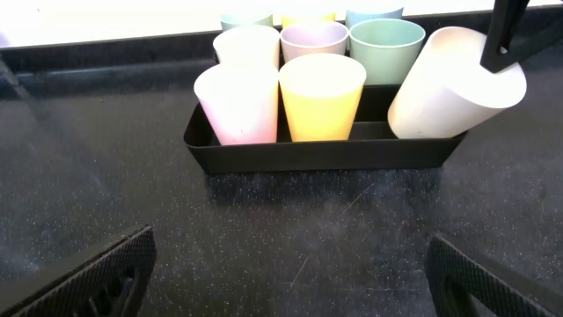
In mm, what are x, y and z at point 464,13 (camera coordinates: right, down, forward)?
(278, -216, 419)

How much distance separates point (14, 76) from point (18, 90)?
5.6cm

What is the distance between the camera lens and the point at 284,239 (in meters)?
0.24

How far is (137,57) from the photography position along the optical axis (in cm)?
48.6

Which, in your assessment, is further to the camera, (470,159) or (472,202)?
(470,159)

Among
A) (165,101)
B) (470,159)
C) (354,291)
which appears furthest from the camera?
(165,101)

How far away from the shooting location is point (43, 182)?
0.31m

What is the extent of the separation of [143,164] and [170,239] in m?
0.11

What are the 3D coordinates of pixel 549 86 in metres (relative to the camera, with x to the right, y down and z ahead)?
(0.344, -0.091, 0.357)

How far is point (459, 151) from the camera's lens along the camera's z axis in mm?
291

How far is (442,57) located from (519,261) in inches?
6.55

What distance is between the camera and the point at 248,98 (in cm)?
23.5

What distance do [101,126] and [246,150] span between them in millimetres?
238

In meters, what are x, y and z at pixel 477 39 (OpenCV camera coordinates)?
(0.158, -0.095, 0.223)

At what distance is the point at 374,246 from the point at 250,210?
4.33 inches

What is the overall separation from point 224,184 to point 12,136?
323 mm

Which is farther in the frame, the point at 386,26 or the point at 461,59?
the point at 386,26

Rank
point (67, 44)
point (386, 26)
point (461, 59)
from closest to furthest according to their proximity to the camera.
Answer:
point (461, 59), point (386, 26), point (67, 44)

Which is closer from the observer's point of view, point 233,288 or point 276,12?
point 233,288

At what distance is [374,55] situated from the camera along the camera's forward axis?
0.973ft

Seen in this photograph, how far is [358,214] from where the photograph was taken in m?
0.25

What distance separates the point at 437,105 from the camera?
22.2 cm

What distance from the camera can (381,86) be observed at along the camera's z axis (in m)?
0.30
